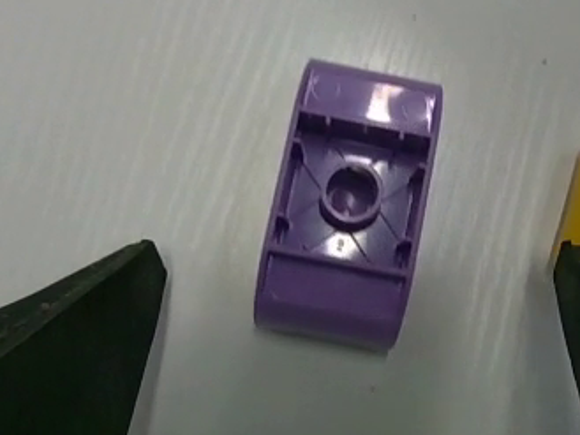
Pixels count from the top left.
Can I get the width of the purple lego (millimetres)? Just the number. 31
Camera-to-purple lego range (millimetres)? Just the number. 148
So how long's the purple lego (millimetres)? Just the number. 59
